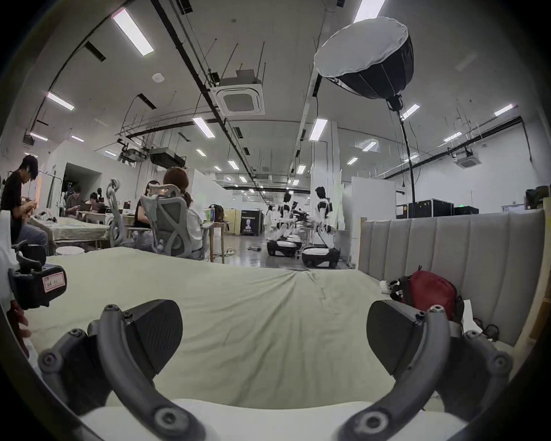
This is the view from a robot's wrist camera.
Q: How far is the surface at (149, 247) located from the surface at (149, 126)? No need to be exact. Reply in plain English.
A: Approximately 7.6 meters.
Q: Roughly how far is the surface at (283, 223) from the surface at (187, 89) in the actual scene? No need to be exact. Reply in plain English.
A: Around 5.4 meters, point to point.
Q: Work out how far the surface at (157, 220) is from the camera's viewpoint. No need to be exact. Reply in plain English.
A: Around 1.3 meters.
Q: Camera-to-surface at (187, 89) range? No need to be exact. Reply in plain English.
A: It's roughly 3.8 meters from the lens.
